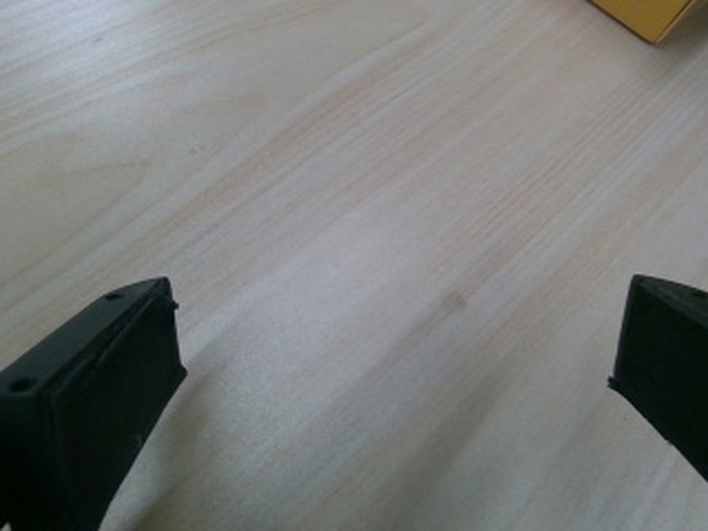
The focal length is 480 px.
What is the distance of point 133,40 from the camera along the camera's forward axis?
155 millimetres

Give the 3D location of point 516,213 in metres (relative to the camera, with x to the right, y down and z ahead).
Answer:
(0.049, -0.016, 0.144)

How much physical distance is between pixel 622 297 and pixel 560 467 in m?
0.053

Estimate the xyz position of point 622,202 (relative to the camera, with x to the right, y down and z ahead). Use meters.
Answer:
(0.084, -0.020, 0.151)

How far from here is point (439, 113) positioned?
0.158 meters

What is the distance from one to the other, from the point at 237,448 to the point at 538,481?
0.070m

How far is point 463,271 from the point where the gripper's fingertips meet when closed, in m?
0.030

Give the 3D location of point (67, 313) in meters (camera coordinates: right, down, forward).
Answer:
(-0.069, 0.011, 0.115)

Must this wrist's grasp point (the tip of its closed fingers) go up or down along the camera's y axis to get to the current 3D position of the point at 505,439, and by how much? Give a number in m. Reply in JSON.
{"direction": "down", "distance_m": 0.034}

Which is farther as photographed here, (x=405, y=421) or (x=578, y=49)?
(x=578, y=49)

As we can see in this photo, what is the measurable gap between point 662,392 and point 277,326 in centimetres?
8.2

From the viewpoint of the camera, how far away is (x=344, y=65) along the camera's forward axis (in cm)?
16.2

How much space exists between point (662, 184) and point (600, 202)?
0.084ft

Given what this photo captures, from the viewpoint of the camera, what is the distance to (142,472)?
0.102 metres

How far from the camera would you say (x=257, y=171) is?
13.9cm

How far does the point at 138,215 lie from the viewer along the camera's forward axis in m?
0.128

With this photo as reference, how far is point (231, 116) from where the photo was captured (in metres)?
0.147

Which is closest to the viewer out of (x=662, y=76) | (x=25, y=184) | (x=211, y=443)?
(x=211, y=443)

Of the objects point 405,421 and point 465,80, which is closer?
point 405,421

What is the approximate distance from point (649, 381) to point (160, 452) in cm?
9.9

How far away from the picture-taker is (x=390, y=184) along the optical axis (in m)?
0.143

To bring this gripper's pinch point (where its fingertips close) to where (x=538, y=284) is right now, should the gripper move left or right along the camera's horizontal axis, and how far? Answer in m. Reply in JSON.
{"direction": "right", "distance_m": 0.043}

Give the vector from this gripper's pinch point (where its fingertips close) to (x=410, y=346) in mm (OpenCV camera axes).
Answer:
(6, 13, 9)

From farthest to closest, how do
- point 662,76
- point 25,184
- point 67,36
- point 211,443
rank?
point 662,76 → point 67,36 → point 25,184 → point 211,443

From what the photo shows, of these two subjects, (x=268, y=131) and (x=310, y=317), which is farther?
(x=268, y=131)

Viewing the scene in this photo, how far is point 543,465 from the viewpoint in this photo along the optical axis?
0.114m

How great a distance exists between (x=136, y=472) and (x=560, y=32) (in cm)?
20.1
